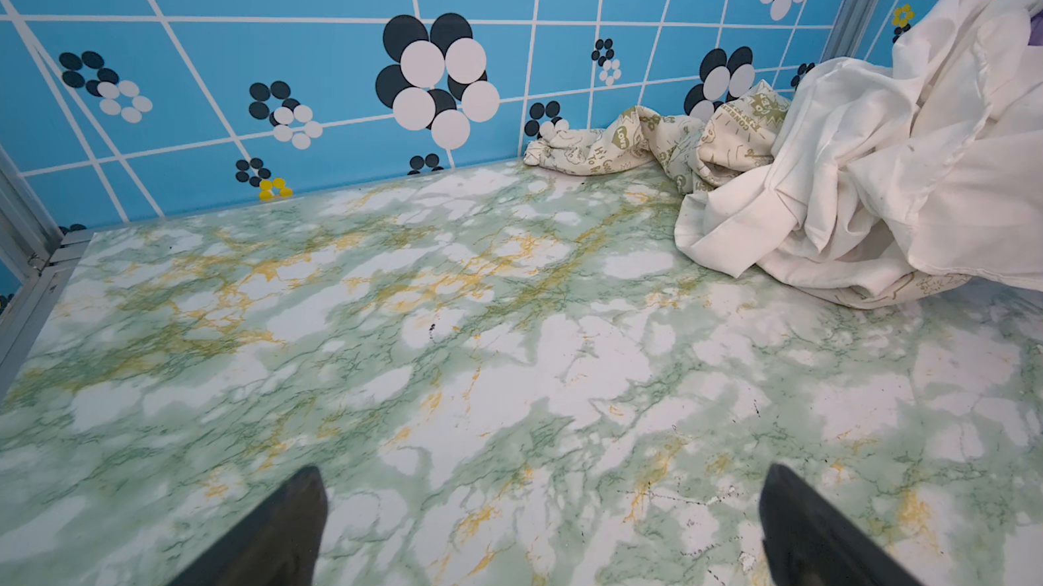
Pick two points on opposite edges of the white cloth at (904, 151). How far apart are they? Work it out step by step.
Real size ~ 22.1 cm
Opposite edges: (898, 41), (914, 297)
Size in pixels = sqrt((914 - 898)**2 + (297 - 41)**2) = 256 px
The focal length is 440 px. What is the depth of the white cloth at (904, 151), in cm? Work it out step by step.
Distance from the camera = focal length * real size / size in pixels = 440 * 22.1 / 256 = 38.0 cm
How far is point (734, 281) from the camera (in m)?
0.478
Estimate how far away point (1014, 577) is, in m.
0.282
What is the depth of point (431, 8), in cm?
54.6
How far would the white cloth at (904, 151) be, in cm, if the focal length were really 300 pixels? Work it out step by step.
Distance from the camera = focal length * real size / size in pixels = 300 * 22.1 / 256 = 25.9 cm
